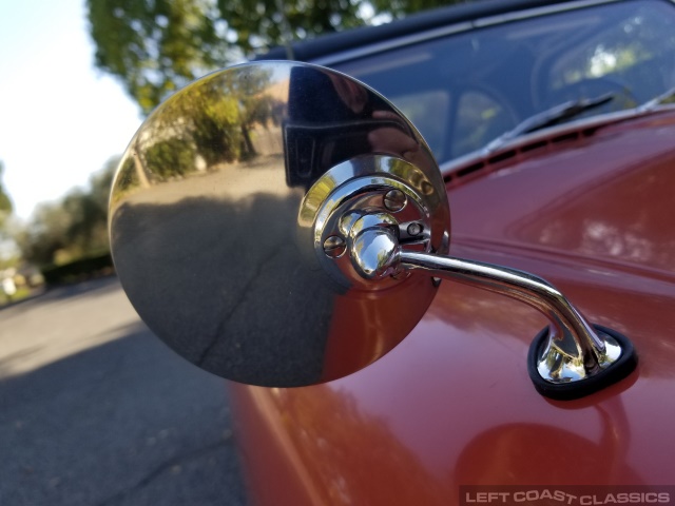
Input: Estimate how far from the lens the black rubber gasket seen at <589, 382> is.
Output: 35.9 cm.
